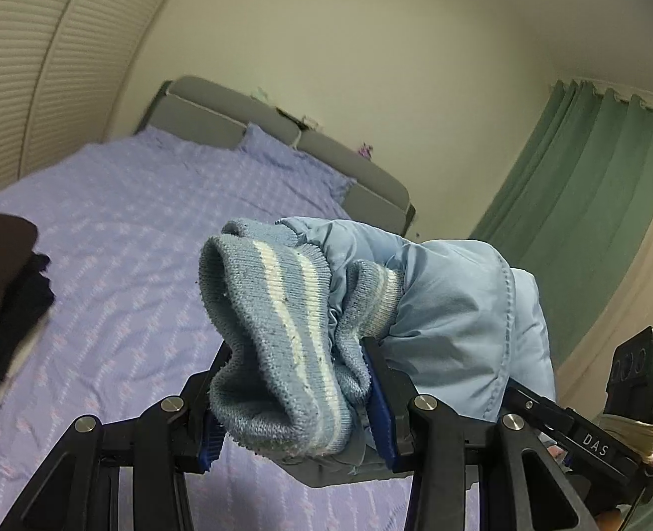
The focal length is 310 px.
Do you have the bed in sight? True or false?
=> true
Range to the striped knit cuffs at (271,327) in inches? Reply in plain English.
=> It's roughly 3.5 in from the lens.
